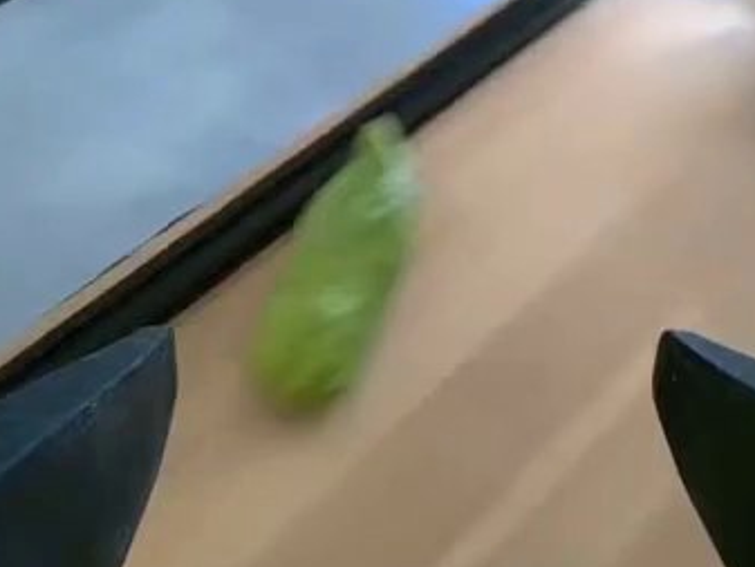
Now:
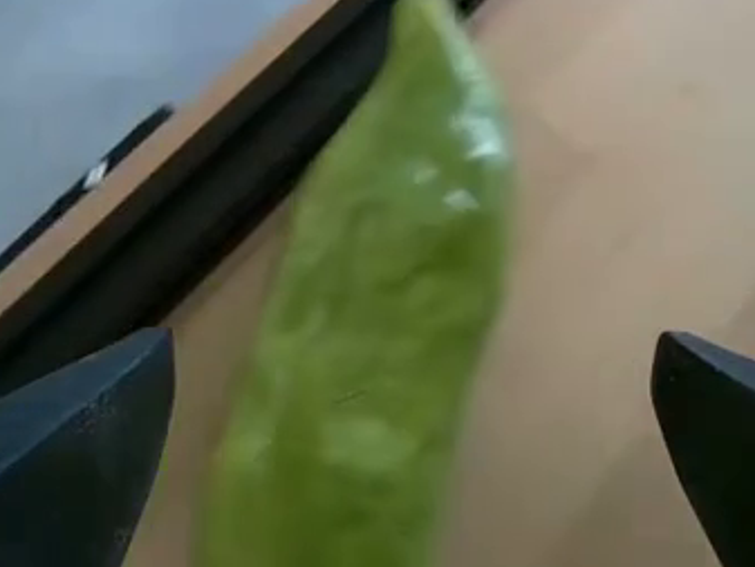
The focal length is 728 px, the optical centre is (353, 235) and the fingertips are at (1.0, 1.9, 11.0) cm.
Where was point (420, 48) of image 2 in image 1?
[370, 151]
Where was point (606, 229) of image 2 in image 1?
[468, 255]
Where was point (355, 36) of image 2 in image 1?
[337, 147]
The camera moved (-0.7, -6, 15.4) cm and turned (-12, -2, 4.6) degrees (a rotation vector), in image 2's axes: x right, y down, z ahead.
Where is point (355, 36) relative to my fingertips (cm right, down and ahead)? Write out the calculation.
Same point in image 1: (337, 147)
Lens distortion: too large to triangulate
Depth: about 17.8 cm
Right of the camera = (x - centre x) * depth / focal length = (355 - 353) * 17.8 / 728 = 0.0 cm
Down from the camera = (y - centre y) * depth / focal length = (36 - 235) * 17.8 / 728 = -4.9 cm
From the fingertips = (right, down, depth) - fingertips = (0.0, -4.9, 17.8) - (1.0, 1.9, 11.0) = (-1.0, -6.8, 6.8) cm
Between the fingers? no
